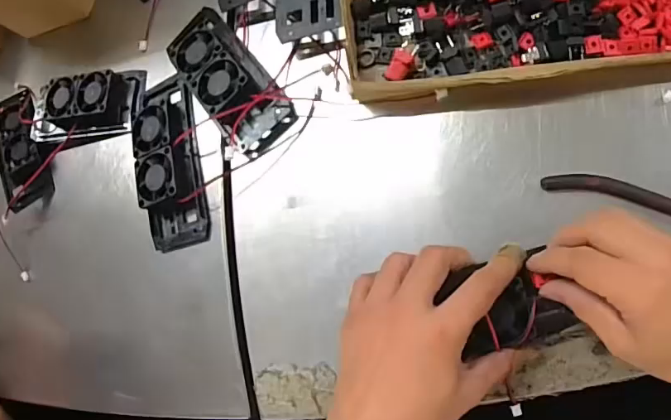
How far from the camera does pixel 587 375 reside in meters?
0.309

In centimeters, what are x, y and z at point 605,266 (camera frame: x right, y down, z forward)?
(14.0, 3.1, 23.9)

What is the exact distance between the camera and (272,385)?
37.4 centimetres

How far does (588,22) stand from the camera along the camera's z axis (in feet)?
1.036

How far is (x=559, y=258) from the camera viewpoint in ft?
0.866

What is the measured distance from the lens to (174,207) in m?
0.407

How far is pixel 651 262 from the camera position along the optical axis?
225mm

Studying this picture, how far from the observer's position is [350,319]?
0.306 metres

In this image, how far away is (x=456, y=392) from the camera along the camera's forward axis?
0.877 ft

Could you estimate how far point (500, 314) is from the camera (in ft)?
0.966

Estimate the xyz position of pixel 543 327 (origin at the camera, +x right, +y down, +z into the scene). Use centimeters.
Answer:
(12.9, 7.6, 29.8)

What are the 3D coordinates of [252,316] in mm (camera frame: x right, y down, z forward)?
(-67, 79, 385)
